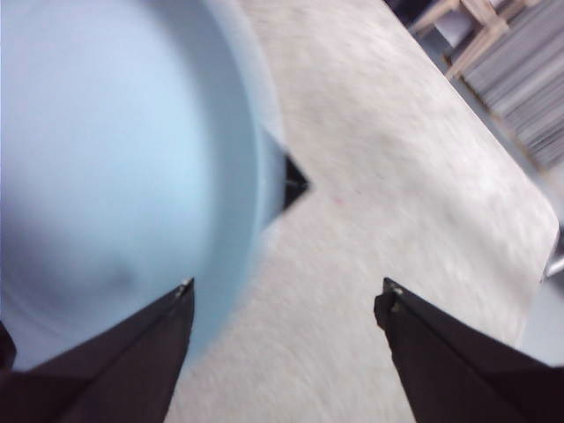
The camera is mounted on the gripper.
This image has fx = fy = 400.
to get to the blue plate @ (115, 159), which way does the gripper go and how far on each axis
0.087 metres to the left, 0.026 metres up, 0.084 metres forward
